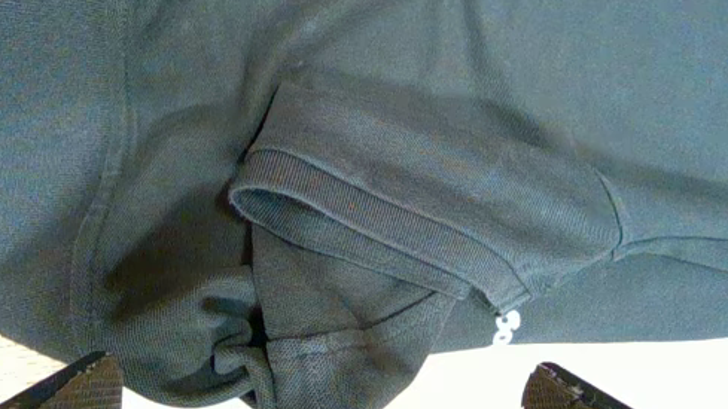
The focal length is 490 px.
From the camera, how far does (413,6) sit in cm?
21.2

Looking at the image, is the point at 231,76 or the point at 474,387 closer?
the point at 231,76

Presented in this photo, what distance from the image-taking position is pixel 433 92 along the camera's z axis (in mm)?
220

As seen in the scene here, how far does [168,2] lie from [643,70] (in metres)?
0.224

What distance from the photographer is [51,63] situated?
17.6 cm

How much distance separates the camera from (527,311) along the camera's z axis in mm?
248

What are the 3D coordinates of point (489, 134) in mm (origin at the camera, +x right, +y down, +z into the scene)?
(57, -32, 227)

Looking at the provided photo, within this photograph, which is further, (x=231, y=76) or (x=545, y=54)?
(x=545, y=54)

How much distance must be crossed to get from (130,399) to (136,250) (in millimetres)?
67

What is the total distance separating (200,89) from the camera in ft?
0.631

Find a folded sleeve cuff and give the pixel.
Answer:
(368, 216)

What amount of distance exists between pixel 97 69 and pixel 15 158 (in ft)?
0.154

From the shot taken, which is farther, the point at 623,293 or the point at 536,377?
the point at 623,293

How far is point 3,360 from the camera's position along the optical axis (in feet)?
0.604

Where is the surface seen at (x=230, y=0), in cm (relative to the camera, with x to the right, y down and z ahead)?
(-5.4, -8.2, 19.1)

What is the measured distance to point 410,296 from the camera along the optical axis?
20.8 cm

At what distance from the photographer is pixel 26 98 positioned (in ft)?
0.574

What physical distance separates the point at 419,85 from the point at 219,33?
0.088 meters
